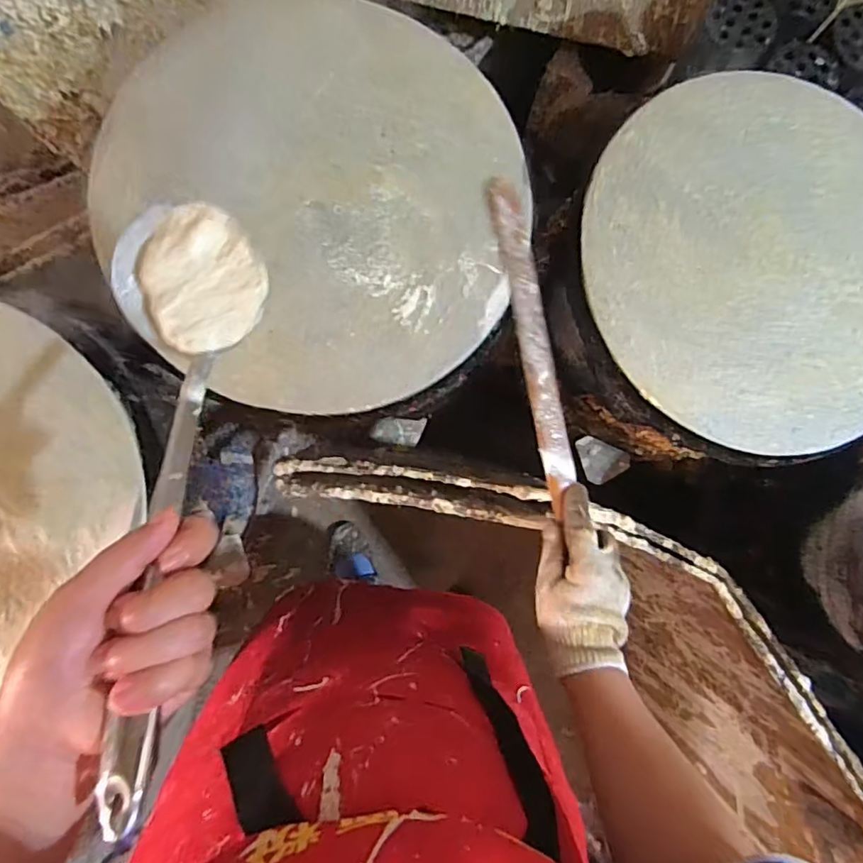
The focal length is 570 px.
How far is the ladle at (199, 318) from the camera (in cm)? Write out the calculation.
Opposite edges: (179, 204), (131, 837)
True span ~ 35.0 cm
Span in the image = sqrt((179 - 131)**2 + (837 - 204)**2) = 635 px
Depth = focal length * true span / span in the image = 570 * 35.0 / 635 = 31.4 cm
